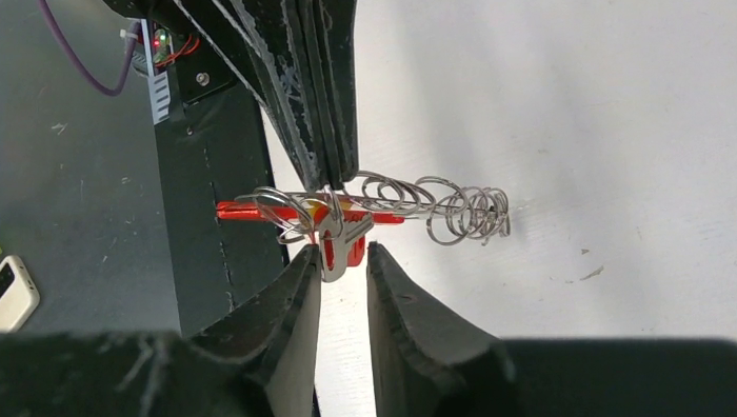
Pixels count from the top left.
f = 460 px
How far does the spot at pixel (712, 135) lie from the point of view of this shot? Tell me briefly.
Answer: Looks like 312 mm.
What's the camera depth reading for the spot at pixel (484, 254)? Tell me briefly.
Answer: Estimated at 354 mm.
Say whether the spot at pixel (321, 167) is located less than 60 mm from the camera that shot this. Reply YES or NO.
Answer: NO
Please report how much more distance separates the camera from the spot at pixel (367, 11) than from the spot at pixel (553, 330). Tell me briefly.
Answer: 83 mm behind.
Camera distance of the spot at pixel (284, 41)? Tell me briefly.
Answer: Looks like 99 mm.
Estimate the camera's range to the spot at pixel (577, 116). Answer in a sentence.
Answer: It's 342 mm away.
Q: distance between the spot at pixel (367, 11) and the spot at pixel (484, 254)? Tell me briefly.
Answer: About 242 mm, straight-line.
